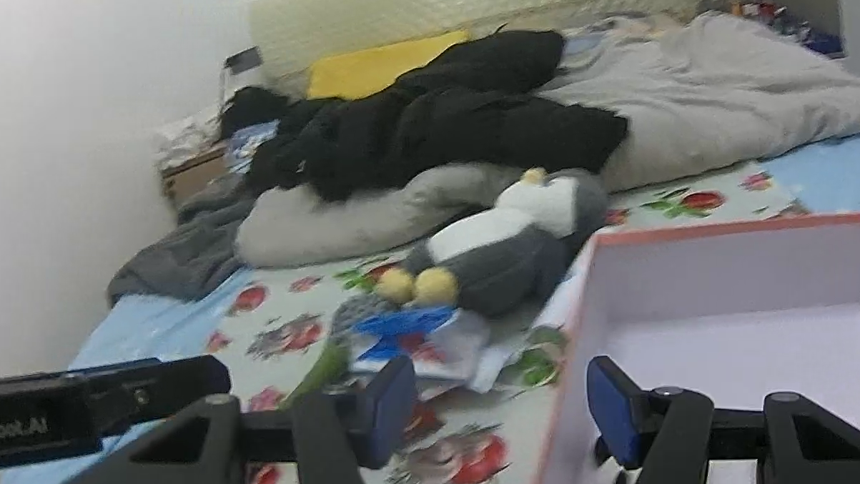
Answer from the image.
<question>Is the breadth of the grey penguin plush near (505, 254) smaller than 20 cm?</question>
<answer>yes</answer>
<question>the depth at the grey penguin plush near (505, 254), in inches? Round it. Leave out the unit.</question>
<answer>24</answer>
